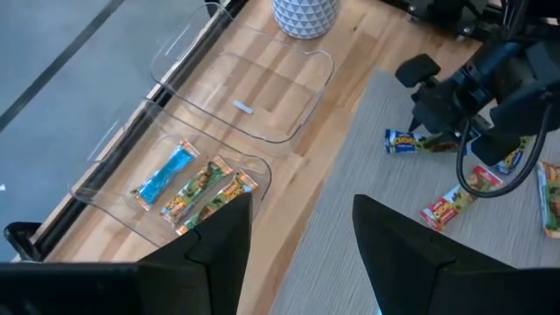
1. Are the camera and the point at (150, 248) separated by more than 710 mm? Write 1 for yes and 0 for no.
0
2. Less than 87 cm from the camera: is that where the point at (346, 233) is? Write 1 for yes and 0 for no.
1
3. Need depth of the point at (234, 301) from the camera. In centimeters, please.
7.9 cm.
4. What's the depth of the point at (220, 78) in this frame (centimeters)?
54.6 cm.
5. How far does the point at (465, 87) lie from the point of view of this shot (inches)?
14.2 in.
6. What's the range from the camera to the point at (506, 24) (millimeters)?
290 mm.
